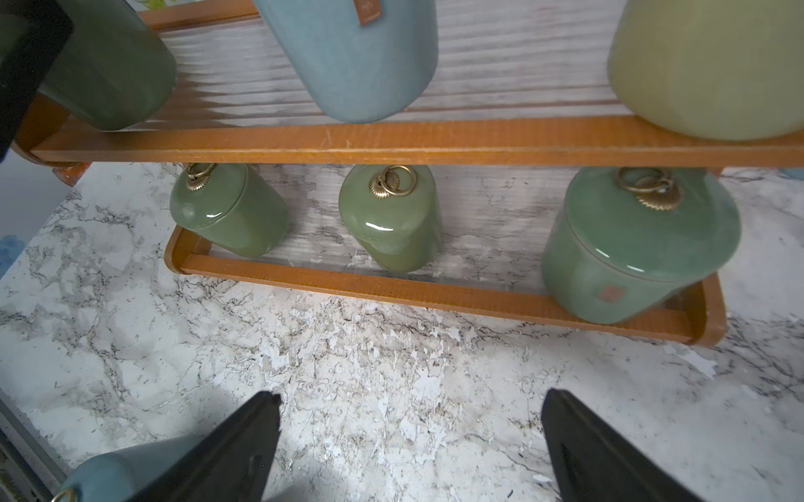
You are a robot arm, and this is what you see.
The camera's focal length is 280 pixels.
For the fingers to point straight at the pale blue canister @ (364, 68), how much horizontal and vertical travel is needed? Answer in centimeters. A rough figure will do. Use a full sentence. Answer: The sideways and vertical offset from the gripper's axis to the pale blue canister @ (364, 68) is 2 cm left and 10 cm up.
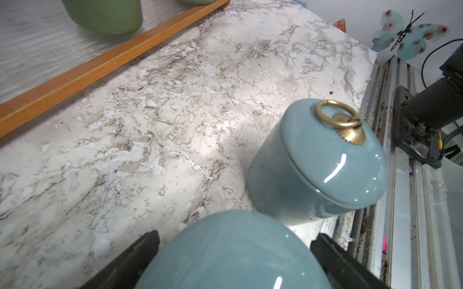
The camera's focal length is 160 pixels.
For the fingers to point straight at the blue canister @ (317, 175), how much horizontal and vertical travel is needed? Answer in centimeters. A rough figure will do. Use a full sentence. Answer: The sideways and vertical offset from the gripper's axis to the blue canister @ (317, 175) is 4 cm right and 4 cm up.
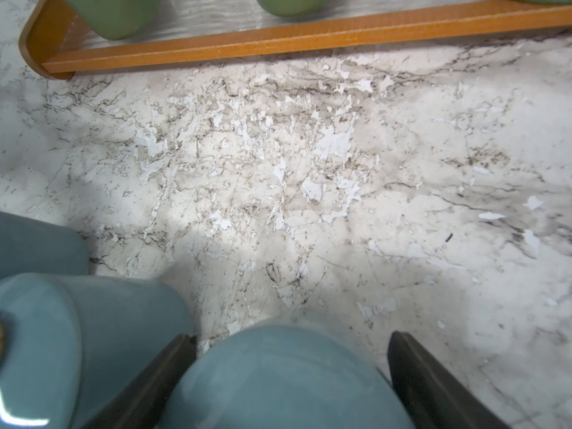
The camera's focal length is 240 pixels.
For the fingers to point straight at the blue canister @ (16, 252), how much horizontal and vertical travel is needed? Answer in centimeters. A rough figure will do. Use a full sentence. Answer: The sideways and vertical offset from the gripper's axis to the blue canister @ (16, 252) is 16 cm left and 1 cm up.
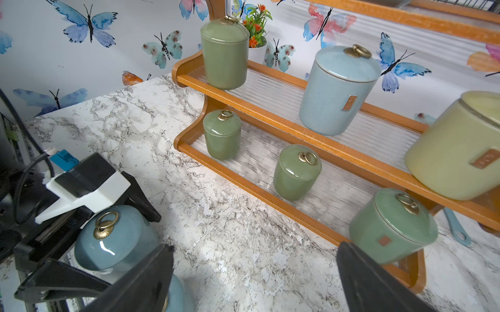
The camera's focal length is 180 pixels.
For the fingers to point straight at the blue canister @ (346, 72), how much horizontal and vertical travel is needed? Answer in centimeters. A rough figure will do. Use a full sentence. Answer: The sideways and vertical offset from the gripper's axis to the blue canister @ (346, 72) is 11 cm right and 8 cm up.
